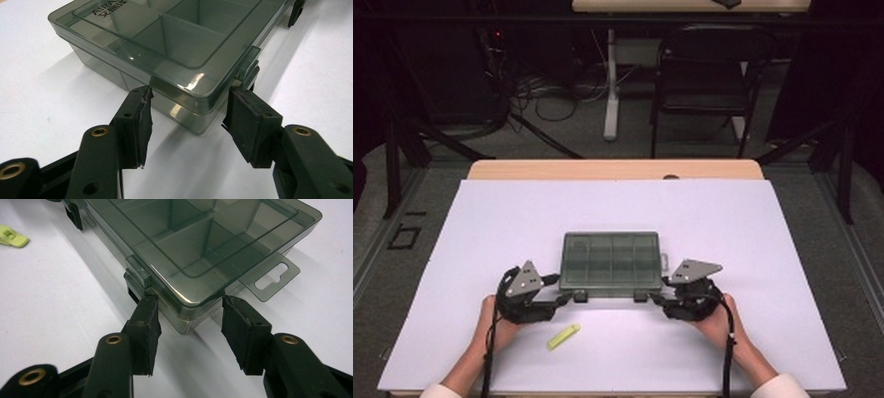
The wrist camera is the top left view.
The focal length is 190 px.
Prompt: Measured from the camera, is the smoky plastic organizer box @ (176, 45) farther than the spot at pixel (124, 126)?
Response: yes

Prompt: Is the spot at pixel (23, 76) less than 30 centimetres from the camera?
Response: yes

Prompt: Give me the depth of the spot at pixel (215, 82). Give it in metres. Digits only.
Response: 0.080

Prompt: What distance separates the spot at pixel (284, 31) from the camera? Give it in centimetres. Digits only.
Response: 17.7

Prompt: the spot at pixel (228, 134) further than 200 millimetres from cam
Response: no

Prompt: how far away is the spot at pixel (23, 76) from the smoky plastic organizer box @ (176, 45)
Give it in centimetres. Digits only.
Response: 15.4

